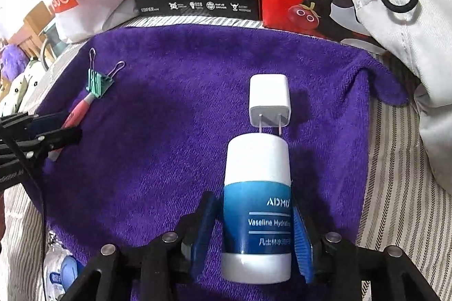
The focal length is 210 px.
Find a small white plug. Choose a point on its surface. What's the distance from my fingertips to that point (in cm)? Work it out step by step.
Where the fingertips would meet: pixel (253, 201), depth ≈ 12.9 cm
Small white plug: pixel (268, 90), depth ≈ 13.5 cm
Ahead = object depth - fingertip depth = 13.5 - 12.9 = 0.6 cm
Right of the fingertips ≈ 1.0 cm
Down from the fingertips ≈ -7.1 cm
Straight-line distance = √(ahead² + right² + down²) = √(0.6² + 1.0² + (-7.1)²) = 7.2 cm
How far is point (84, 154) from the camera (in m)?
0.156
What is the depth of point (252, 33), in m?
0.159
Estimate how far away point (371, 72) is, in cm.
13.1
